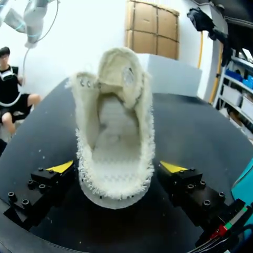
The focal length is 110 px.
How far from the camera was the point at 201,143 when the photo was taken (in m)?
0.185

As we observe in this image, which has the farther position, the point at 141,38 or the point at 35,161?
the point at 141,38

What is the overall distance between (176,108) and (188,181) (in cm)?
27.6

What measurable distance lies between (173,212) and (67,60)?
1690 millimetres

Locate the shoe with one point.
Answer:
(115, 132)

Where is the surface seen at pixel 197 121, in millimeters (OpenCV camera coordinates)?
(191, -11, 253)

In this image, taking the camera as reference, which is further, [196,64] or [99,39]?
[196,64]

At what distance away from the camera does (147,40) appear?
3.687 ft

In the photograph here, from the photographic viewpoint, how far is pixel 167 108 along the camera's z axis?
29.6 cm

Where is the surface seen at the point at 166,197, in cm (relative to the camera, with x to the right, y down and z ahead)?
(4.6, 7.9, 10.1)

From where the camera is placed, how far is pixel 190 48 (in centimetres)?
135.5

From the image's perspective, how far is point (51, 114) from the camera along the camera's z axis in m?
0.217

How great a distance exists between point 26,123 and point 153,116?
0.300 metres

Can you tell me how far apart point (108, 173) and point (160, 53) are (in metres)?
1.635

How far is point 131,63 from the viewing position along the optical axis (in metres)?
0.134

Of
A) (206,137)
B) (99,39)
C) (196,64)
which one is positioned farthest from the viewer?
(196,64)

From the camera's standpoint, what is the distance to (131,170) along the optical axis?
0.116m

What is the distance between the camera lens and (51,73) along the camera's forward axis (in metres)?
1.203
